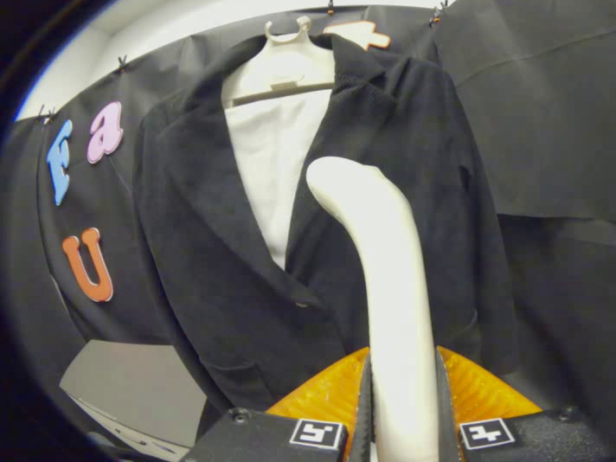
In this image, the depth of the surface at (615,145) is roughly 0.199 m.
The range from the camera to the surface at (202,93) is 0.257 m.
From the look of it, the surface at (326,239) is 0.273 m from the camera.
As the crow flies, the white shirt @ (276,156) to the surface at (550,237) is 0.505 m.
The distance of the surface at (289,176) from the dark jacket @ (220,268) is about 0.123 m.
